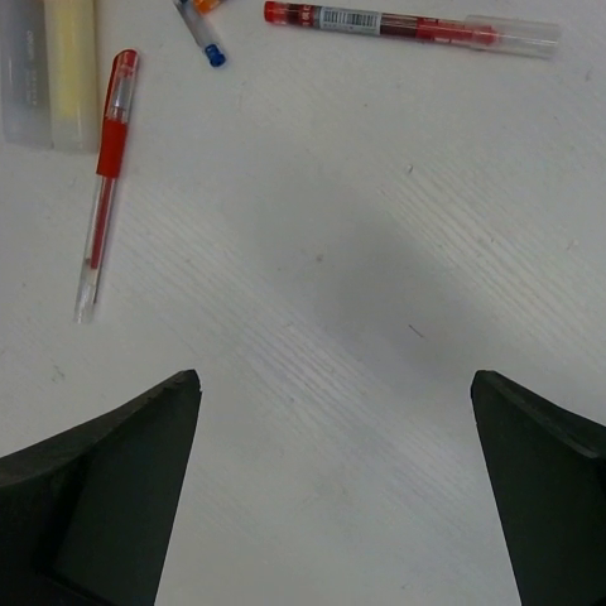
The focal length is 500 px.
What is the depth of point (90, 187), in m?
0.271
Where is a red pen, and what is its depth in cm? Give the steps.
Position in the image: (125, 63)
Endpoints: (82, 322), (127, 49)
Apparent size = √((127 − 82)² + (322 − 49)²) = 277 px
Actual size ≈ 14.9 cm
Distance from the camera = focal length × actual size ÷ apparent size = 500 × 14.9 ÷ 277 = 26.9 cm
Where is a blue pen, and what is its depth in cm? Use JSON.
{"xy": [196, 24], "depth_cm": 24.9}
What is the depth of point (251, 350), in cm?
27.1
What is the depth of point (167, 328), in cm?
27.6
